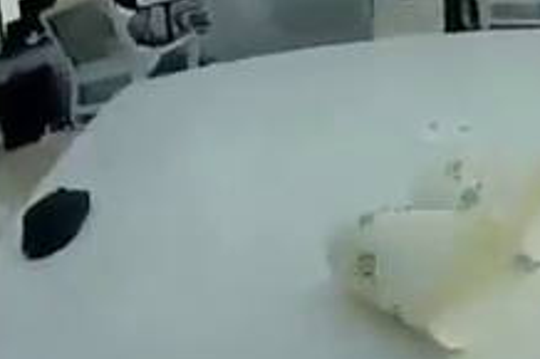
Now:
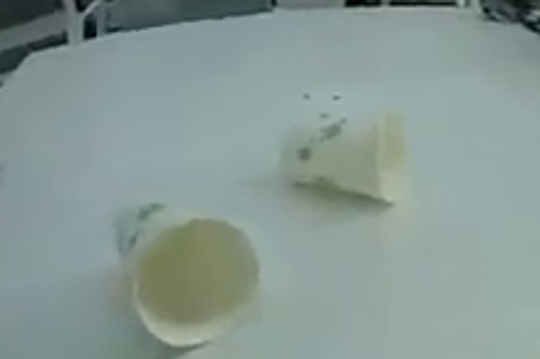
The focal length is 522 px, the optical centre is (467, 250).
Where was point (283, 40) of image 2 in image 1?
[395, 68]
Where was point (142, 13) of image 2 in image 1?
[238, 44]
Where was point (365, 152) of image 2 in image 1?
[515, 192]
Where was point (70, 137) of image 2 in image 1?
[171, 172]
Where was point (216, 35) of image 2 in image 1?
[322, 64]
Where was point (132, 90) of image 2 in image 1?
[237, 122]
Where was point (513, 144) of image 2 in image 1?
out of view
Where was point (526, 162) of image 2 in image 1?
out of view
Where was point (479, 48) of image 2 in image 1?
out of view
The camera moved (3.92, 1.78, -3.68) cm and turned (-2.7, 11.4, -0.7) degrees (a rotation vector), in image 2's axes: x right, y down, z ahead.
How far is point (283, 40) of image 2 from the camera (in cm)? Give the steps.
In image 1: (395, 68)
Lens distortion: too large to triangulate
Depth by eye ≈ 76.4 cm
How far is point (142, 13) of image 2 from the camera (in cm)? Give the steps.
In image 1: (238, 44)
Lens distortion: too large to triangulate
Depth by eye ≈ 119.6 cm
